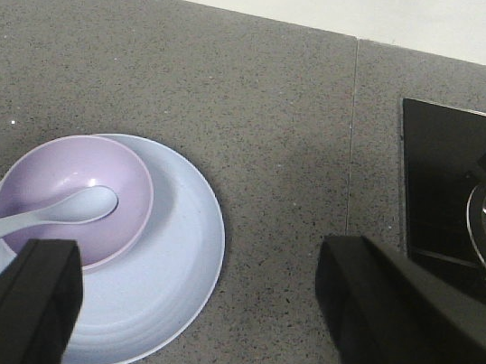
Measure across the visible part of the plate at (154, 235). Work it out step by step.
Actual size ≈ 19.7 cm
Edge pixels: (133, 361), (170, 149)
Apparent size = √((170 - 133)² + (361 - 149)²) = 215 px
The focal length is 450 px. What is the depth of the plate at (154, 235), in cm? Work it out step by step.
Depth = focal length · actual size / apparent size = 450 · 19.7 / 215 = 41.2 cm
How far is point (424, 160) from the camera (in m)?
0.507
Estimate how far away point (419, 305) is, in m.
0.084
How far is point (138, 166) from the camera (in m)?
0.411
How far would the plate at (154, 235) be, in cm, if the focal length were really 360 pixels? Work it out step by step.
Depth = focal length · actual size / apparent size = 360 · 19.7 / 215 = 33.0 cm
